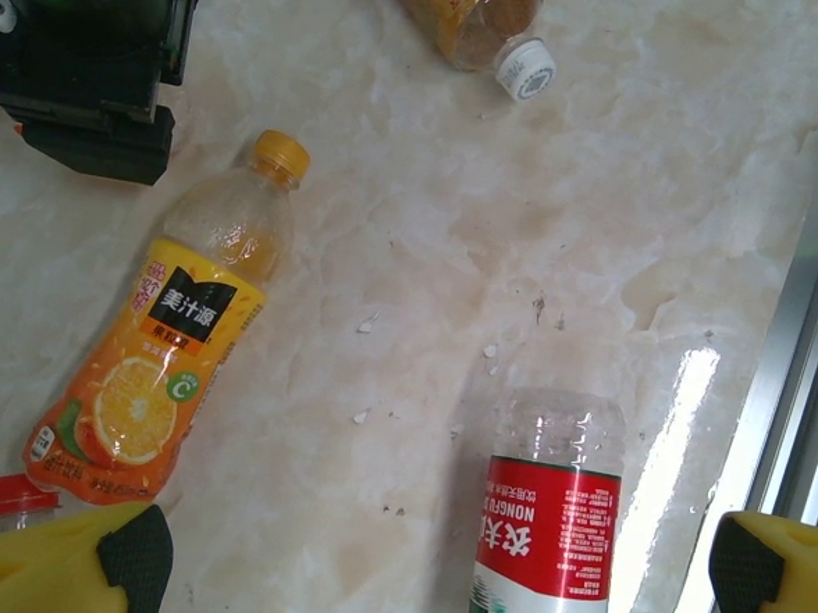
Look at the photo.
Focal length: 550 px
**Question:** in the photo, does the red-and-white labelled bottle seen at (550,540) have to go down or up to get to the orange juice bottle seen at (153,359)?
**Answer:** Up

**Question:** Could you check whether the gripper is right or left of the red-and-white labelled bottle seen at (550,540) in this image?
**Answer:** Left

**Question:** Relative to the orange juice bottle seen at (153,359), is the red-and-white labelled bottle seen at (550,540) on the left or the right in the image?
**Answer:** Right

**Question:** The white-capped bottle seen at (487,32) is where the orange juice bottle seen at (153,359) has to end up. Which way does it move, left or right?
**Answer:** Right

